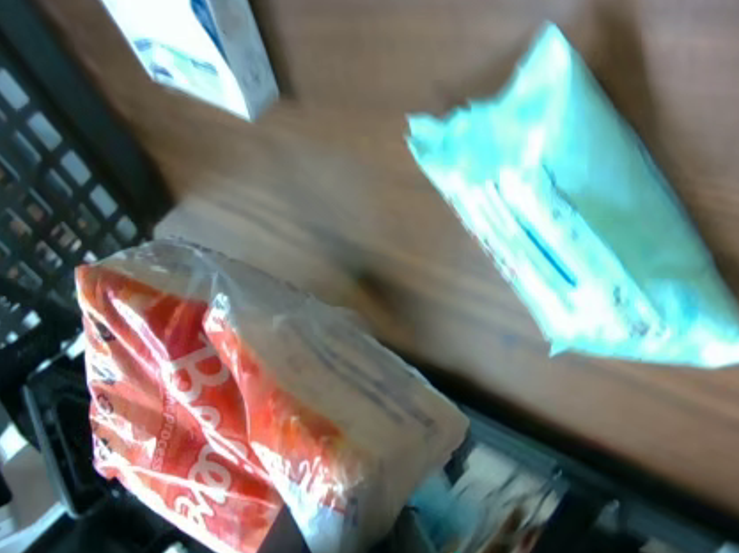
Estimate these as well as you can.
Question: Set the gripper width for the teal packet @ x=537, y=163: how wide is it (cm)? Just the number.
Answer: 6.2

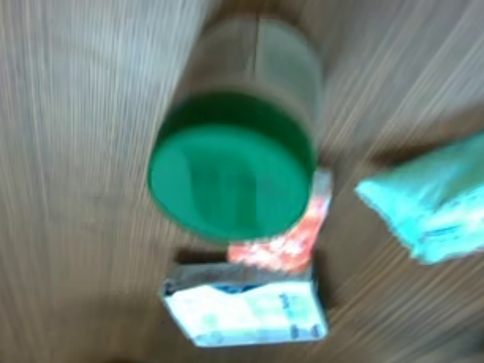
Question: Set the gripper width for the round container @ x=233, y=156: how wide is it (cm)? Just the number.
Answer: 5.6

